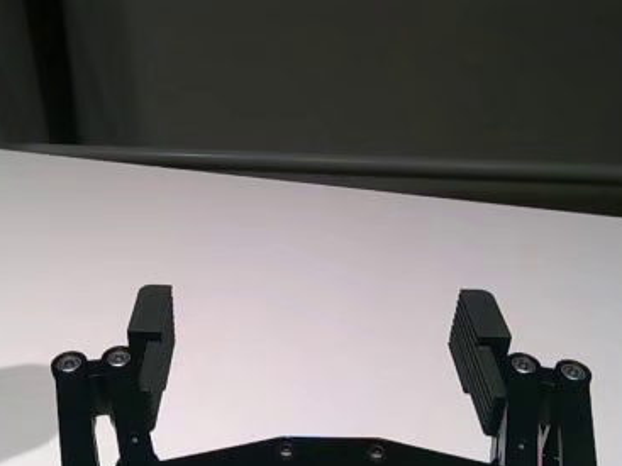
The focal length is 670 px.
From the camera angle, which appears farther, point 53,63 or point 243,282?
point 53,63

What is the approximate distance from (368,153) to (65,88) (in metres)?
0.472

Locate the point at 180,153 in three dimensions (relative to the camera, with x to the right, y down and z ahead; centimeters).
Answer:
(-16.1, -9.8, 81.1)

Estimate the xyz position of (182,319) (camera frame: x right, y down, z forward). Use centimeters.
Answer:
(-6.8, 4.6, 35.0)

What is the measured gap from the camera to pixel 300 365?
1.065 ft

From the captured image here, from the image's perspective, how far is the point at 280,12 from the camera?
87.3 cm

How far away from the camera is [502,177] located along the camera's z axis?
0.777 m

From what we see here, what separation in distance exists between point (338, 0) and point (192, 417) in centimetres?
68.8

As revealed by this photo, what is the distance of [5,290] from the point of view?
366 mm

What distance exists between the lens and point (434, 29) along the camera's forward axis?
87.1cm

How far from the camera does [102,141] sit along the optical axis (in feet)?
3.317

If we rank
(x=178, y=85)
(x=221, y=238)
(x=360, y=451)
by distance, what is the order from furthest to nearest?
1. (x=178, y=85)
2. (x=221, y=238)
3. (x=360, y=451)

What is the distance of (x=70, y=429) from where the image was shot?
133mm

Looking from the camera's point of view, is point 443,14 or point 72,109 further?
point 72,109

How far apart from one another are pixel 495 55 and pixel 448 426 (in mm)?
692

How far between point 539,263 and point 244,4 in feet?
1.987

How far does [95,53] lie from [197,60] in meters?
0.152

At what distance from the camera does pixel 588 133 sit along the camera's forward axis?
0.936 meters

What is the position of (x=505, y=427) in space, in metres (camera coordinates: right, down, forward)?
(0.040, 0.041, 0.142)

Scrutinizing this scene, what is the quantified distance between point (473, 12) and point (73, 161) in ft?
1.875

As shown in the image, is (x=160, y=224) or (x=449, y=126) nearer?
(x=160, y=224)

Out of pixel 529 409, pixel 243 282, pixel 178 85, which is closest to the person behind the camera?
pixel 529 409

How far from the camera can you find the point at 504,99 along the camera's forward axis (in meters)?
0.917
